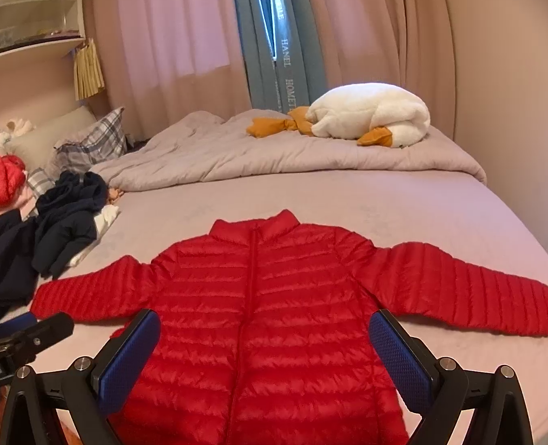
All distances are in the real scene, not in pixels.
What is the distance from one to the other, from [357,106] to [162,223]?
748mm

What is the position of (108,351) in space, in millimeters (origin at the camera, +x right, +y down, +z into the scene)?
(-61, 46, 68)

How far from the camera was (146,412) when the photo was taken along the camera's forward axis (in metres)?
0.21

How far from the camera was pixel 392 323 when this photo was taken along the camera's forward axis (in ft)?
0.30

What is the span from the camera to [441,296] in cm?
29.8

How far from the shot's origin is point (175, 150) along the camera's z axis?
109.2 centimetres

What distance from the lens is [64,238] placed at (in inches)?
21.10

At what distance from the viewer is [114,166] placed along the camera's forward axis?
93.3 centimetres

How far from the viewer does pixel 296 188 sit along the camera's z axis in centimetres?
72.3

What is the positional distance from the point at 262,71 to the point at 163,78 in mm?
656

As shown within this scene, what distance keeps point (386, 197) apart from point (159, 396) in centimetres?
65.4

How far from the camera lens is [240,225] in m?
0.53

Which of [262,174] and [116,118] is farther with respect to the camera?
[116,118]

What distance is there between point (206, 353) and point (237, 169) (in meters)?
0.65

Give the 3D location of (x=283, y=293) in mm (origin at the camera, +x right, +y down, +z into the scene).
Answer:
(15, 109, 372)

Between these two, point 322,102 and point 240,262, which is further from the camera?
point 322,102

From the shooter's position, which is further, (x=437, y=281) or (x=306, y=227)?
(x=306, y=227)

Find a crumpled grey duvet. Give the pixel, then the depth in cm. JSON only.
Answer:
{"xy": [267, 156], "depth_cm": 81.8}

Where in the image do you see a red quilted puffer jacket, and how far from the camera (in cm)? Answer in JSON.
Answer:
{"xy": [267, 326], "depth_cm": 31.9}
